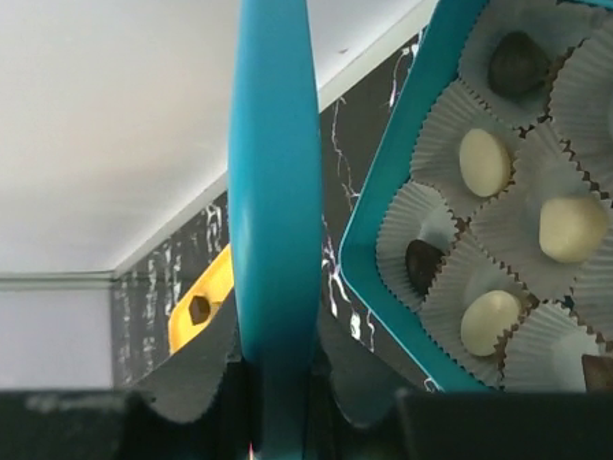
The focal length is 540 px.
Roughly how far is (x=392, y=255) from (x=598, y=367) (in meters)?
0.145

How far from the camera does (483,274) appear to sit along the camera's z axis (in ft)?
0.962

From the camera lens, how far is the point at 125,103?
1.533ft

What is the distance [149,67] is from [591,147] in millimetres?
322

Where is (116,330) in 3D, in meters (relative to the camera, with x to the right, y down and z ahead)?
(-0.358, 0.190, 0.996)

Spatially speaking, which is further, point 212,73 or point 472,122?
point 212,73

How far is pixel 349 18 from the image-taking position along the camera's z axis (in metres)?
0.397

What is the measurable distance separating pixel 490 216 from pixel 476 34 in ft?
0.324

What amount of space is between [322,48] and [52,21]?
0.659 feet

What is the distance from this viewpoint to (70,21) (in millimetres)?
357

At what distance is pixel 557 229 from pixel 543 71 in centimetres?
7.7

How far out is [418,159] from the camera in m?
0.330

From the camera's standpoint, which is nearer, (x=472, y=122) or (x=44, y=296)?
(x=472, y=122)

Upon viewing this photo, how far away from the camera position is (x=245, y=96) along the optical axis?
8.1 cm

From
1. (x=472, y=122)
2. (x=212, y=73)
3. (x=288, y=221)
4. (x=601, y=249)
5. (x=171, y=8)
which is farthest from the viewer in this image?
(x=212, y=73)

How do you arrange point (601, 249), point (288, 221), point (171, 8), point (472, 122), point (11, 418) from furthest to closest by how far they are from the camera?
point (171, 8), point (472, 122), point (601, 249), point (288, 221), point (11, 418)

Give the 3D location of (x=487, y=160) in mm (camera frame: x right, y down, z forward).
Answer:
(97, -37, 292)

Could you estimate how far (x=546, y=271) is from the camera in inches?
10.43

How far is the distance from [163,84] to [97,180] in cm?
22.1

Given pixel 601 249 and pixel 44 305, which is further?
pixel 44 305

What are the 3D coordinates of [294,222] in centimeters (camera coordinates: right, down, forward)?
(-0.2, -0.1, 7.8)

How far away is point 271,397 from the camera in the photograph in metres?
0.095

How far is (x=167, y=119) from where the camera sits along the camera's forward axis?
505 mm
